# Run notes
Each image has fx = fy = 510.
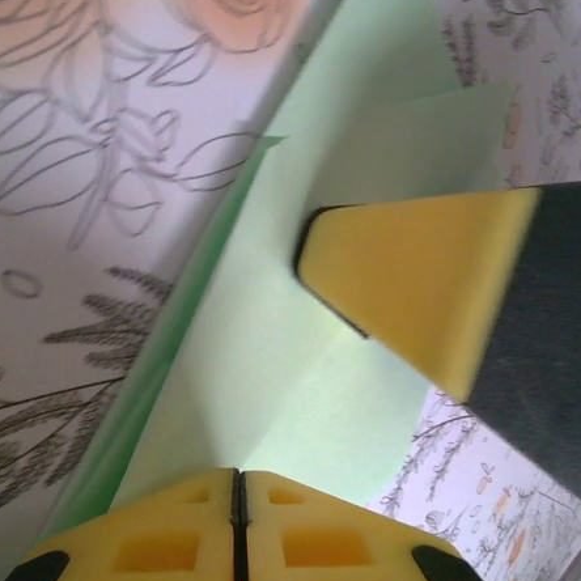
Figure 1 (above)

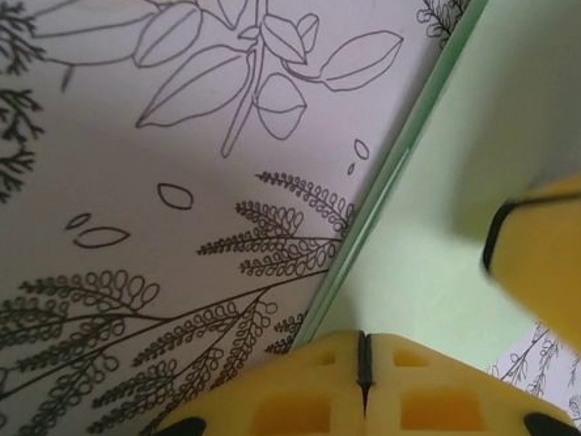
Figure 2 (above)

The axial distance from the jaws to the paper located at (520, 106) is 4.8cm.
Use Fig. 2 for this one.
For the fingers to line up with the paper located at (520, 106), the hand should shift 3.8cm to the right.
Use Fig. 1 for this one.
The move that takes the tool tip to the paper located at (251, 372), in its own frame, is 0.3cm to the right, 1.5cm up and 1.8cm forward.
